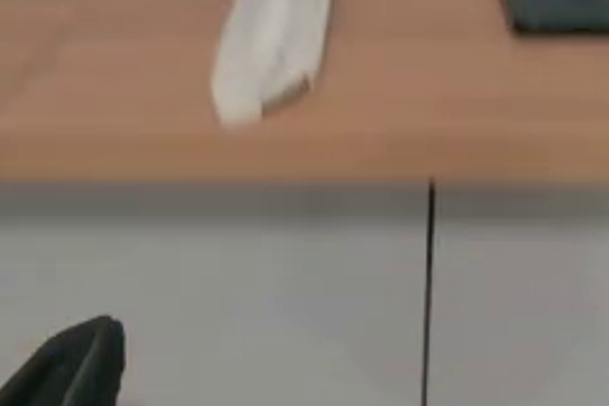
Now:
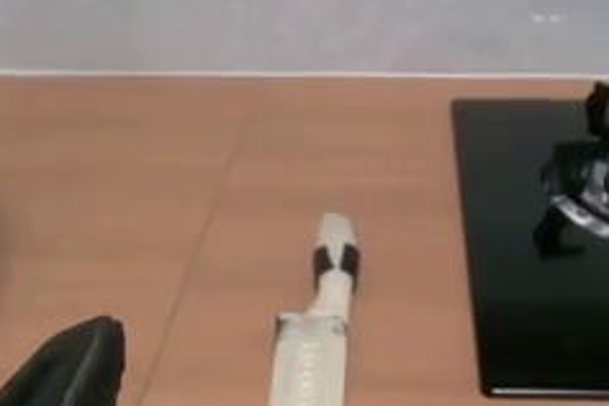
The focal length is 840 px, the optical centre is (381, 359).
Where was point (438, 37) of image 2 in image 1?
out of view
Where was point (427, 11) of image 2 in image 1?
out of view
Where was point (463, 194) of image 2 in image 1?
out of view
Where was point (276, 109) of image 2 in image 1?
out of view
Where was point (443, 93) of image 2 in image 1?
out of view
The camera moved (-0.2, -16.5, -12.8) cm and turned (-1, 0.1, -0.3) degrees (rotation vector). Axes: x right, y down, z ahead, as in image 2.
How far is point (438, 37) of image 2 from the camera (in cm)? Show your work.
Same point in image 1: out of view, so can't triangulate
Depth ≈ 83.5 cm
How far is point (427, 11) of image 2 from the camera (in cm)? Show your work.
Same point in image 1: out of view, so can't triangulate
Depth ≈ 82.2 cm
